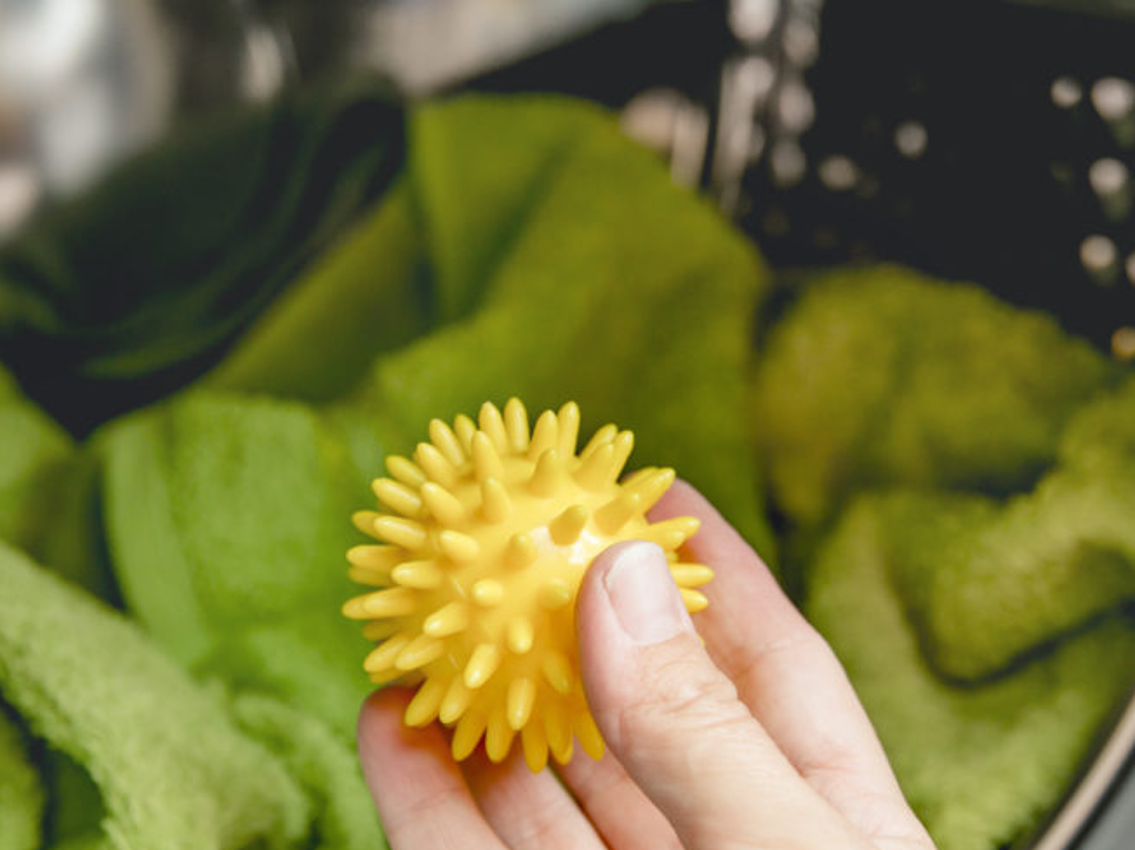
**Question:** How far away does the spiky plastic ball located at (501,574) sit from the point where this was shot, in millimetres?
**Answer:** 270 mm

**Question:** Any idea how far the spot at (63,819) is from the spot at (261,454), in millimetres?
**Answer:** 102 mm

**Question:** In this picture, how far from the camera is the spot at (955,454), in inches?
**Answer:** 15.0 in

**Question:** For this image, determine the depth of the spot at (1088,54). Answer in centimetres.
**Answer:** 35.9 cm

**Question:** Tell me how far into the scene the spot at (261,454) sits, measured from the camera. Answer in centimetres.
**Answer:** 39.2 cm

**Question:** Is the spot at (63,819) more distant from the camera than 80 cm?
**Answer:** no

